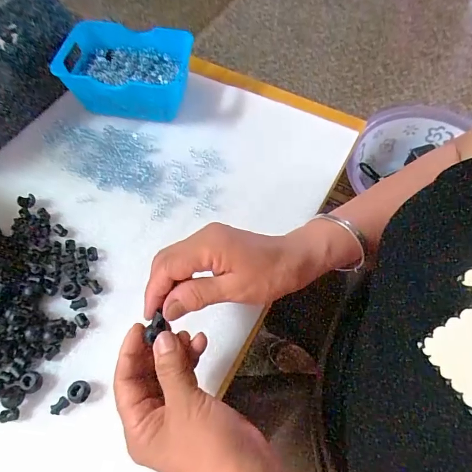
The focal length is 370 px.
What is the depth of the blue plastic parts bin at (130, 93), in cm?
47.1
